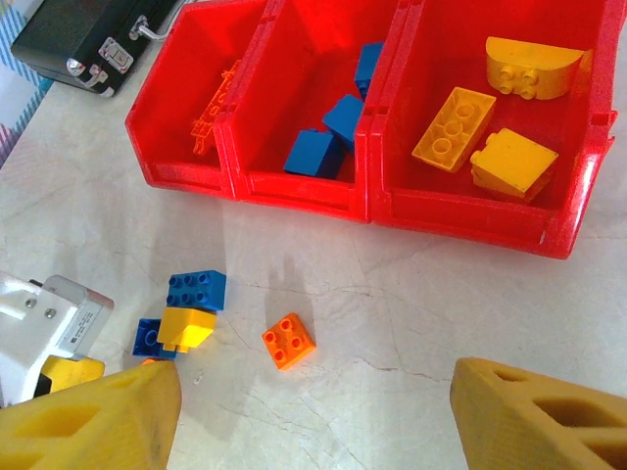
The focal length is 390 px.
The nearer to the camera, of the smaller blue brick near column 201, row 289 and the yellow lego near column 445, row 147, is the yellow lego.
Measured point to point, the small orange brick near column 288, row 342 and the smaller blue brick near column 201, row 289 are 92 millimeters apart.
The longest visible dimension of the smaller blue brick near column 201, row 289 is 49 millimeters.
A grasp on the small orange brick near column 288, row 342 requires a jaw opening of about 33 millimeters.
The range from the camera to the small orange brick near column 288, row 342 is 287 millimeters.
Measured across, the yellow lego near column 445, row 147 comes to 35 millimeters.
Width-wise, the smaller blue brick near column 201, row 289 comes in at 30 millimeters.
